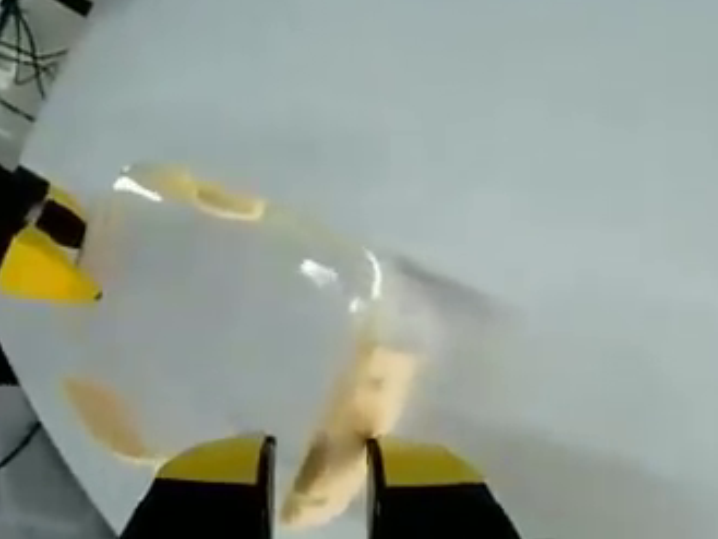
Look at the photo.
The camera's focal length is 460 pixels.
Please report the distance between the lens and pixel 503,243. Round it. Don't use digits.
nineteen centimetres
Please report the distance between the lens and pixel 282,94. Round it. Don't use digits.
twenty-seven centimetres
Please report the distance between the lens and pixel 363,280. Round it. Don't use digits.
twenty-two centimetres
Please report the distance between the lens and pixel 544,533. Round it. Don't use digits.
fifteen centimetres
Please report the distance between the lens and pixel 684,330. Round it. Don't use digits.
fourteen centimetres
